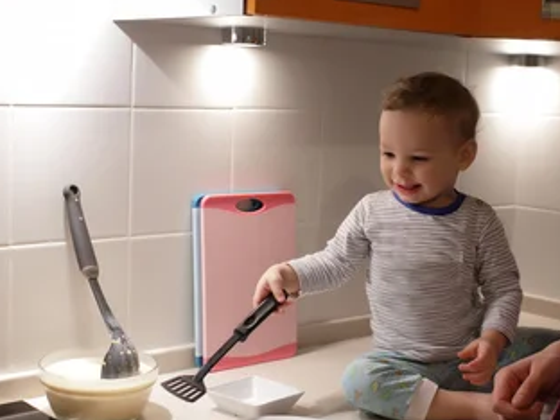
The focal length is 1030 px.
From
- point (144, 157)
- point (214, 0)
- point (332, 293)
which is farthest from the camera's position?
point (332, 293)

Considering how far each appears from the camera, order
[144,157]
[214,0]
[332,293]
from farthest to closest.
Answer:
[332,293], [144,157], [214,0]

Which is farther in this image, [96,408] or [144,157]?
[144,157]

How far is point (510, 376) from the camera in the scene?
1311 mm

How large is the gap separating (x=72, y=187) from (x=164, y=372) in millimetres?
336

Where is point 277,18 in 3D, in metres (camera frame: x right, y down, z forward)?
(0.00, -0.25, 1.33)

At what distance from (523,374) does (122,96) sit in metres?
0.69

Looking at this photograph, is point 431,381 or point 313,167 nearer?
point 431,381

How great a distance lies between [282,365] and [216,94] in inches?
17.7

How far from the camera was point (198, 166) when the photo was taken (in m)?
1.61

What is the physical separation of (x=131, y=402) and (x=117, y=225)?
305mm

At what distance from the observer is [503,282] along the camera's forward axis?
1.50 meters

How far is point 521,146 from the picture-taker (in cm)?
208

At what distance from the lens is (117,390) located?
4.26 feet

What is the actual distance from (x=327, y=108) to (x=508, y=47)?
342 millimetres

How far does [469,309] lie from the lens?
4.99 ft

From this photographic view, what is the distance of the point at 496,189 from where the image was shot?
2084 mm

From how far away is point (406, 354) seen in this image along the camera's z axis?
4.94 ft

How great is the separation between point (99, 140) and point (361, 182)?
1.84ft

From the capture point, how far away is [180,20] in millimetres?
1496

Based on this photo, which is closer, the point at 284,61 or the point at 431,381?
the point at 431,381

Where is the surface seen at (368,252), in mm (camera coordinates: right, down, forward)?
(138, 66, 1591)

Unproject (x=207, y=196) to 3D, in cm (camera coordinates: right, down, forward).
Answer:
(-11, -2, 160)
